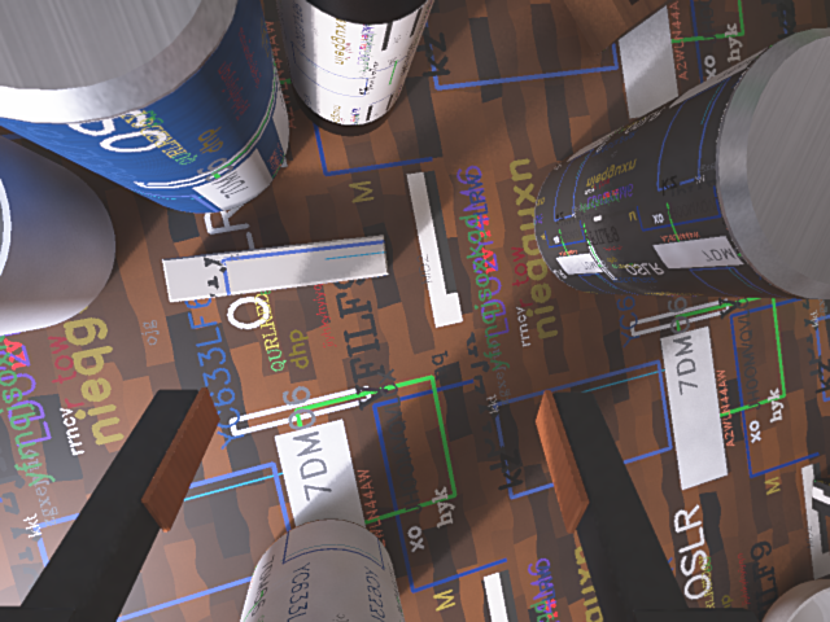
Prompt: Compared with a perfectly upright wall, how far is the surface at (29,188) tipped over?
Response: Around 1°.

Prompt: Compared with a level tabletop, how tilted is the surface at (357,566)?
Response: Around 90°.

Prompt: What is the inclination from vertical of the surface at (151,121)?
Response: Around 0°.

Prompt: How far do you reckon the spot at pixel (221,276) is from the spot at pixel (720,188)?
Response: Around 6 inches.

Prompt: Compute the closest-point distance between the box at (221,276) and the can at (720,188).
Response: Around 3 inches.

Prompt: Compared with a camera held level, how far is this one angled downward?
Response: Around 78°.

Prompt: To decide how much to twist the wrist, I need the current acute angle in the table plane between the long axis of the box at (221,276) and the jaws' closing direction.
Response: Around 8°.

